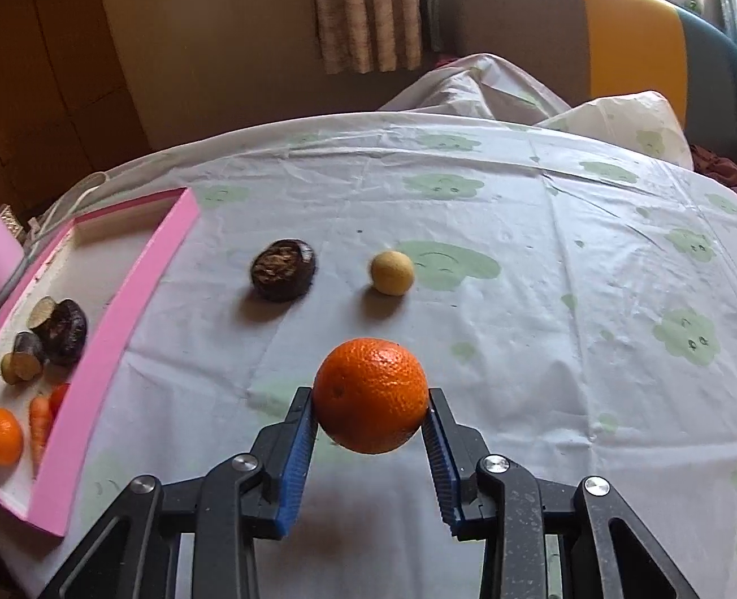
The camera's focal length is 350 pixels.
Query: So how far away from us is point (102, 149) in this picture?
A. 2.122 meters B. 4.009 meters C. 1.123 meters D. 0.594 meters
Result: C
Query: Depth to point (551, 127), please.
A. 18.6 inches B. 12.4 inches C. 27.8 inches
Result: A
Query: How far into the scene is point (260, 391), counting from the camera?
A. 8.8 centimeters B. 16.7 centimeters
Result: B
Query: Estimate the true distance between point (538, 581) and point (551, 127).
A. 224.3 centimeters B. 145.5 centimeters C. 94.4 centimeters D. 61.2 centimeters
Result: D
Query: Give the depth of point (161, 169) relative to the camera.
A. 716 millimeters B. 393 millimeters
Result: B
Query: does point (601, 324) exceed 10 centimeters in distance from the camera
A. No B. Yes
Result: B
